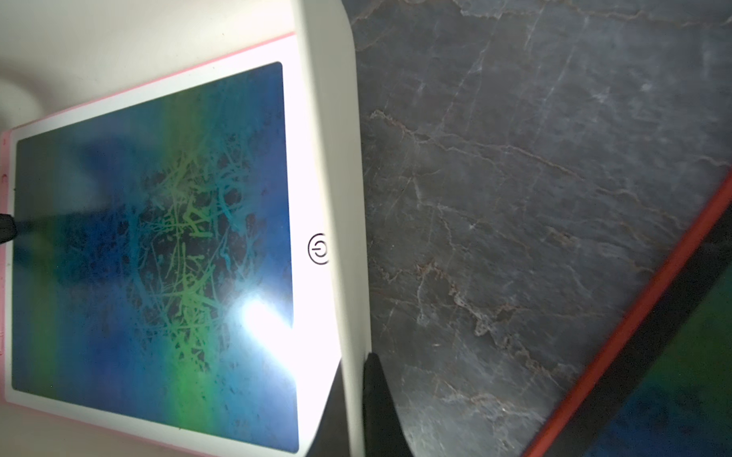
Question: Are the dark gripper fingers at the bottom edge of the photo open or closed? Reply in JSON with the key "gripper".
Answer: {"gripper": "closed"}

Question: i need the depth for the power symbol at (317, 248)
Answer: About 126 millimetres.

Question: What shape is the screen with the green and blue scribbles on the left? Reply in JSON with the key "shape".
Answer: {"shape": "rectangle"}

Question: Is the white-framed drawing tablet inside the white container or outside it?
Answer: The white-framed drawing tablet is inside the white container.

